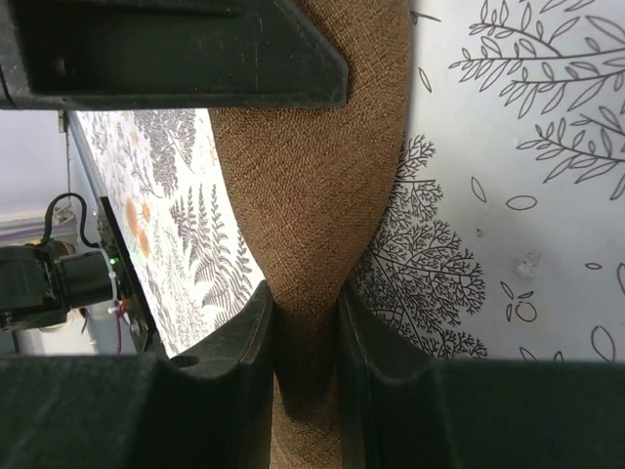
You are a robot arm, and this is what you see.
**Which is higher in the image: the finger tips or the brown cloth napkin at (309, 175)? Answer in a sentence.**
In the image, the brown cloth napkin at (309, 175) appears higher than the finger tips.

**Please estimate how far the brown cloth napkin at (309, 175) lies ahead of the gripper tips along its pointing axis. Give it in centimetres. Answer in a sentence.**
The axial distance from the jaws to the brown cloth napkin at (309, 175) is 0.9cm.

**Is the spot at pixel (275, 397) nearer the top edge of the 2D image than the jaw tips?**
No.

